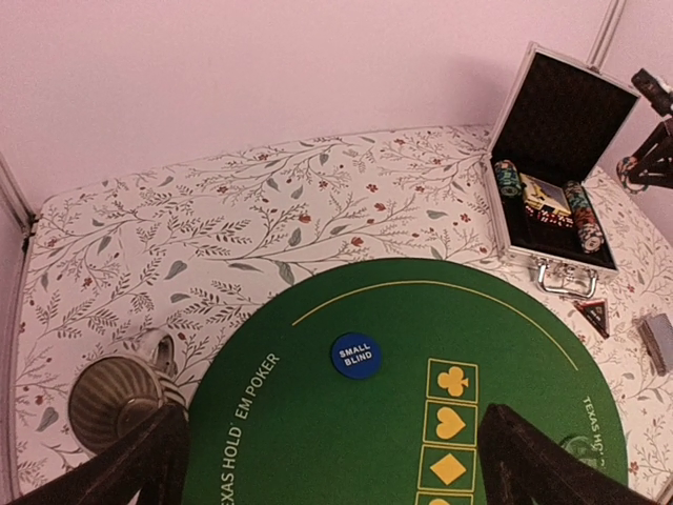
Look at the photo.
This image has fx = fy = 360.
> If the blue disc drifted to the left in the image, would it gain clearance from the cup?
no
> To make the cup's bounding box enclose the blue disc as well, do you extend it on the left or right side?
right
